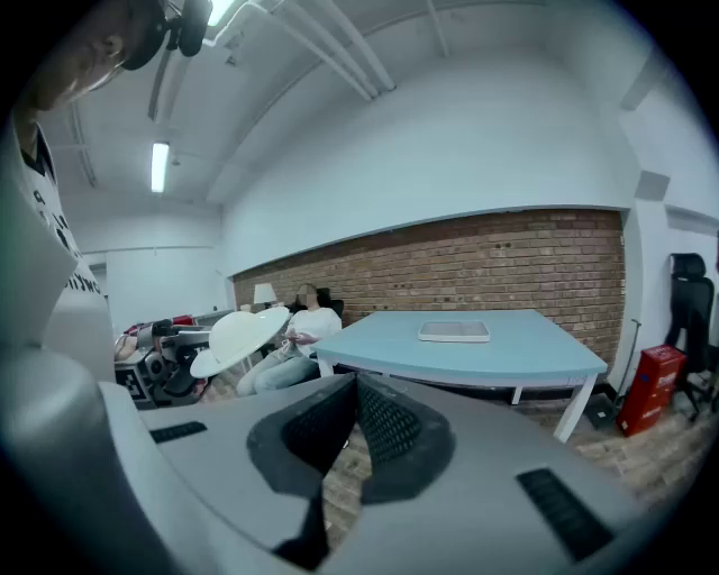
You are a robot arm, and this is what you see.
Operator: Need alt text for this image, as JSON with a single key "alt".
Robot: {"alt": "Fisheye view past a grey gripper into a white room with a brick wall panel, a light blue table and a seated person in a white top"}
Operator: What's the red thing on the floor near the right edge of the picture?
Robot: It looks like a red box standing on the floor next to a black office chair.
Operator: Which of the surface at column 338, row 173 and the surface at column 271, row 145 is at the front, depth-wise?
Robot: surface at column 338, row 173
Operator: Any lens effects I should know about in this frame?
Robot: Yes, it's a strong fisheye view with curved lines and black vignetting in the corners.
Operator: how far behind the table at column 506, row 349, depth-wise, is the surface at column 231, row 151 (feet)?
Robot: 3.9
Operator: Verify: the surface at column 210, row 246 has smaller depth from the camera than the surface at column 457, row 200.
Robot: No
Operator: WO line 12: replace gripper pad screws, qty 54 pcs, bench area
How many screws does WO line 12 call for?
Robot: Line 12 calls for 54 pcs.
